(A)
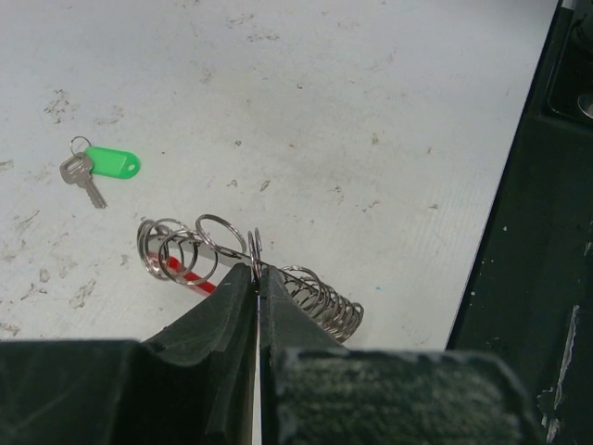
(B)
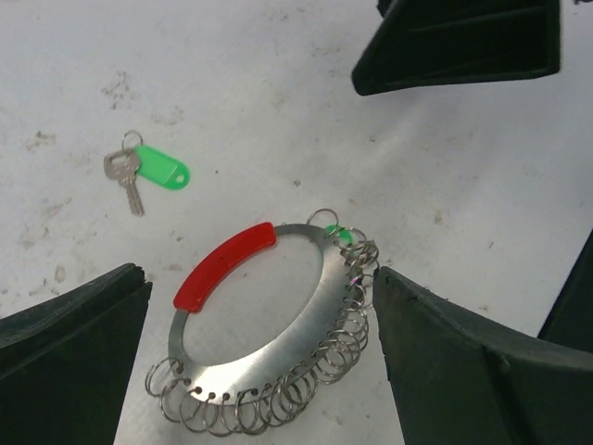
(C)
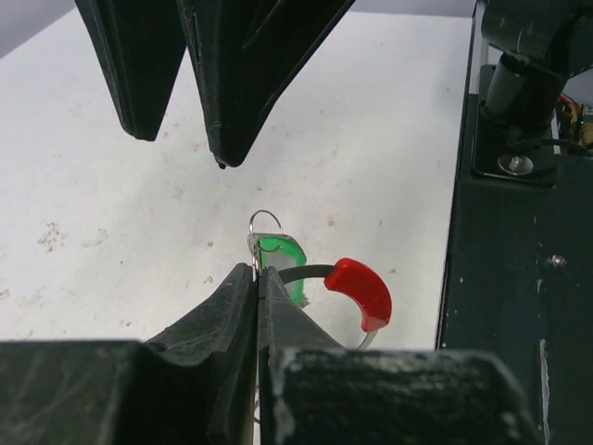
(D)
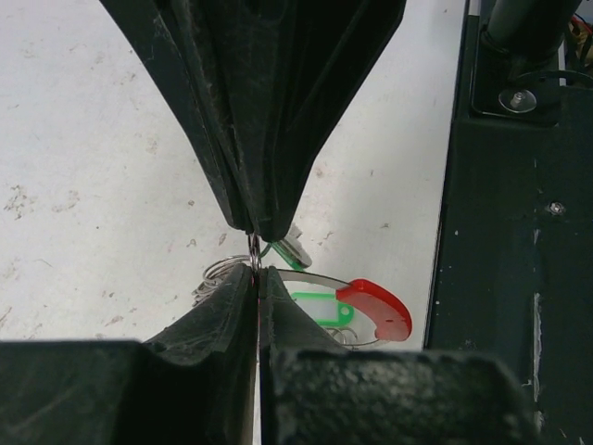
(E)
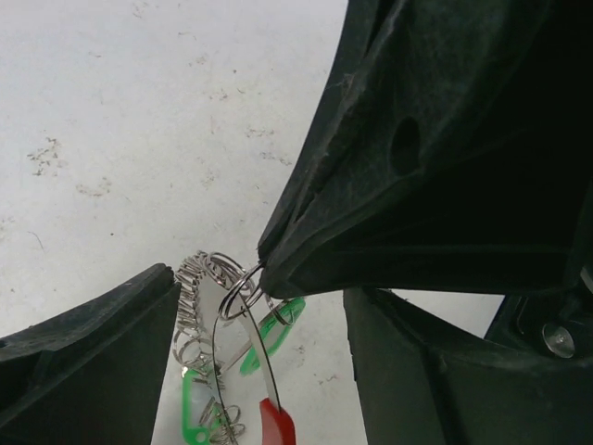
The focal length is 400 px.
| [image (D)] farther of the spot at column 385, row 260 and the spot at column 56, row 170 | the spot at column 56, row 170 |
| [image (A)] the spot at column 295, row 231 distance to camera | 11.3 inches |
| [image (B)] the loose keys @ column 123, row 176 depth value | 10.8 inches |
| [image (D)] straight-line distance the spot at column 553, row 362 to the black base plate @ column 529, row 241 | 3.4 inches |
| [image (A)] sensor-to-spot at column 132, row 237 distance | 10.9 inches |
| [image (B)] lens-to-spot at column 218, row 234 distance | 10.6 inches |
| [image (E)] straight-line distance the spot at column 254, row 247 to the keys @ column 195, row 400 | 4.7 inches |
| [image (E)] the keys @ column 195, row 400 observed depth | 9.7 inches |
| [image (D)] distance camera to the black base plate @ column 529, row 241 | 11.8 inches |
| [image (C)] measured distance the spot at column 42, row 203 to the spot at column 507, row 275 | 17.2 inches |
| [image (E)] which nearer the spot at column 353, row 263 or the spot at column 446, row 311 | the spot at column 353, row 263 |
